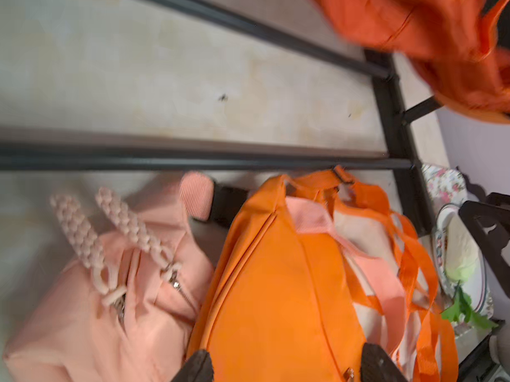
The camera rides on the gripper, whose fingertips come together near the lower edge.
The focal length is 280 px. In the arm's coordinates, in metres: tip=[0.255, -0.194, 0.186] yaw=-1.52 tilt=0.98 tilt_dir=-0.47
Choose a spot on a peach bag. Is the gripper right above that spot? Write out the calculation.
Peach bag: pixel (94, 356)
Going straight down, the gripper lands at: (173, 338)
Error right in the image ≈ -0.044 m
Error up in the image ≈ -0.008 m
Image right, in the arm's axes = (cos(yaw), sin(yaw)) = (cos(-1.52), sin(-1.52)) = (0.051, -0.999)
Image up, in the arm's axes = (-sin(yaw), cos(yaw)) = (0.999, 0.051)
Move = error right × image right + error up × image up = -0.044 × (0.051, -0.999) + (-0.008) × (0.999, 0.051) = (-0.010, 0.044) m
Goal = tip + move = (0.255, -0.194) + (-0.010, 0.044) = (0.245, -0.150) m
Length of the move = √((-0.010)² + 0.044²) = 0.045 m
Lined up (within 0.02 m)? 0.045 ≥ 0.02, so no
